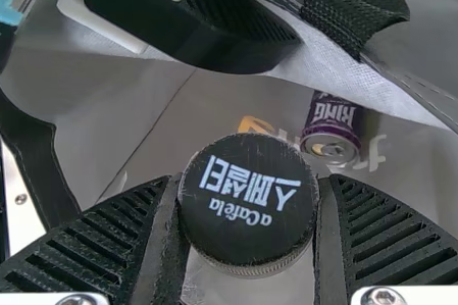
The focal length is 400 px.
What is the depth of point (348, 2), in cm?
14.7
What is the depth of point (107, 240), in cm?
8.9
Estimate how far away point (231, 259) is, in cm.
10.1
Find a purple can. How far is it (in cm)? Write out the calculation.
Pixel: (335, 120)
Edge pixels: (306, 122), (359, 137)
Apparent size = sqrt((359 - 306)**2 + (137 - 122)**2) = 55 px
True size ~ 4.9 cm
Distance = focal length * true size / apparent size = 400 * 4.9 / 55 = 35.6 cm
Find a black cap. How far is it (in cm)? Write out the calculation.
Pixel: (249, 187)
Edge pixels: (248, 134), (248, 274)
Apparent size = 274 - 134 = 140 px
True size ~ 3.8 cm
Distance = focal length * true size / apparent size = 400 * 3.8 / 140 = 10.9 cm
